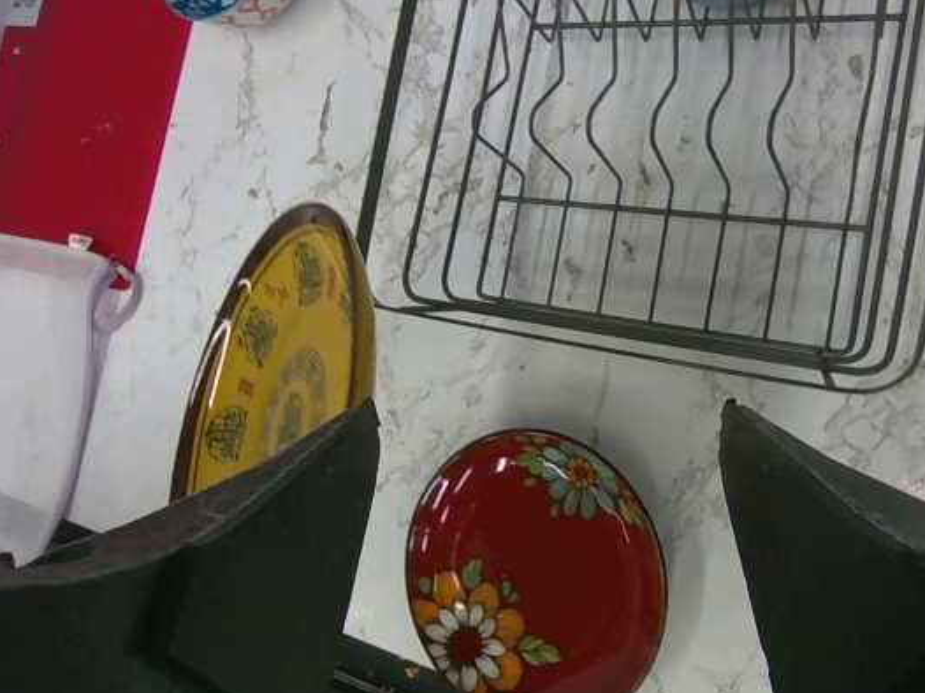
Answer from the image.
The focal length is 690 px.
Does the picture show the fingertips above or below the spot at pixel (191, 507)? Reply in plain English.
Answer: In the picture, the fingertips are above the spot at pixel (191, 507).
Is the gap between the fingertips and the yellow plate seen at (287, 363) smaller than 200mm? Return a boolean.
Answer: true
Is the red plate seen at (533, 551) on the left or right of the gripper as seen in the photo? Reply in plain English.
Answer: The side of the gripper that the red plate seen at (533, 551) is on is the left.
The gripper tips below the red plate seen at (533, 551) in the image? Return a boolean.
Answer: False.
